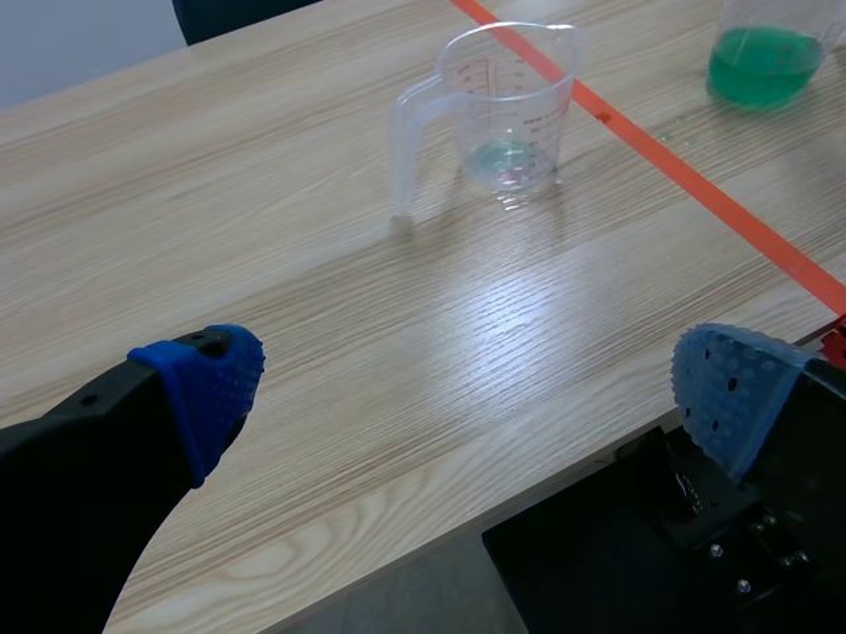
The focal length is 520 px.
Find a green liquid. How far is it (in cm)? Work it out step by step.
Position in the image: (762, 65)
Endpoints: (757, 107), (773, 28)
Apparent span = √((773 - 757)² + (107 - 28)²) = 81 px
Real span ≈ 5.8 cm
Depth = focal length · real span / apparent span = 520 · 5.8 / 81 = 37.2 cm
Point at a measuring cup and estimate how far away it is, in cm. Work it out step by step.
Position in the image: (506, 108)
Endpoints: (393, 116), (563, 116)
Apparent span = 563 - 393 = 170 px
Real span ≈ 11.0 cm
Depth = focal length · real span / apparent span = 520 · 11.0 / 170 = 33.6 cm
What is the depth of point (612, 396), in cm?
28.7
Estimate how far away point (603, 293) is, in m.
0.326
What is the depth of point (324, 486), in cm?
27.8
